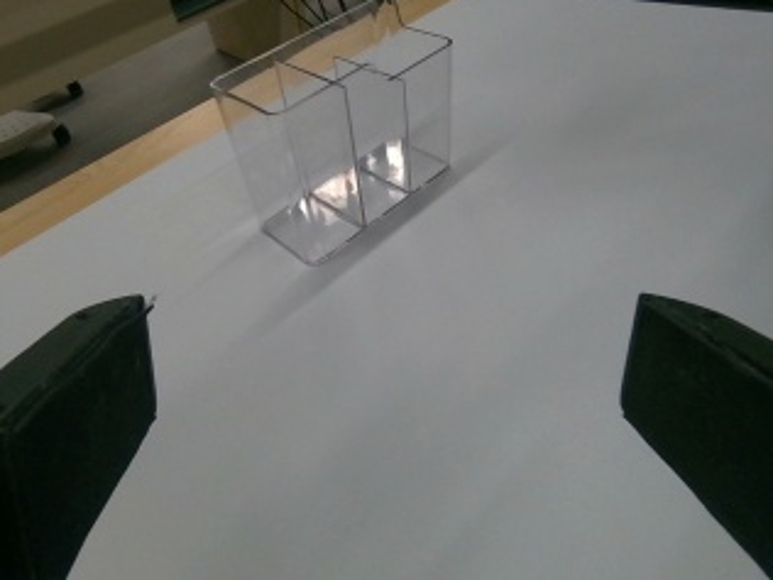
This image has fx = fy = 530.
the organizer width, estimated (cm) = 13
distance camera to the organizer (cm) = 26
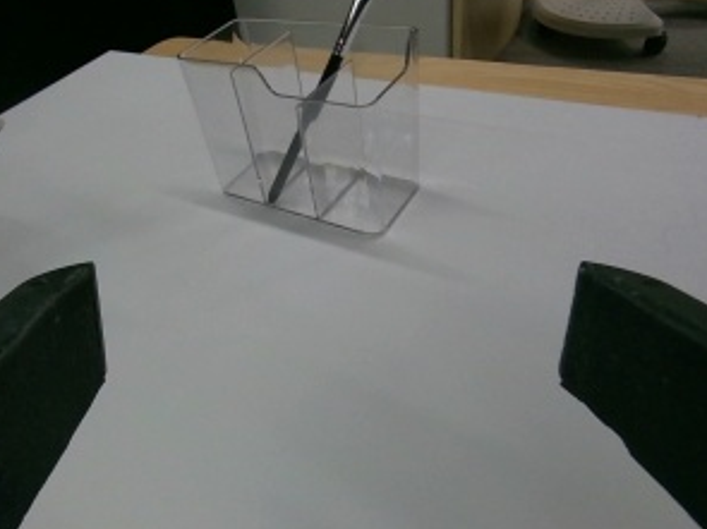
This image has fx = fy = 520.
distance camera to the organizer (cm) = 28
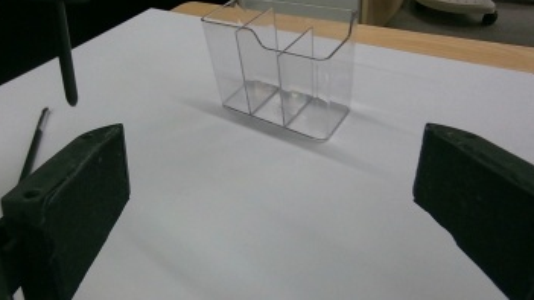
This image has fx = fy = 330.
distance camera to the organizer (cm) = 30
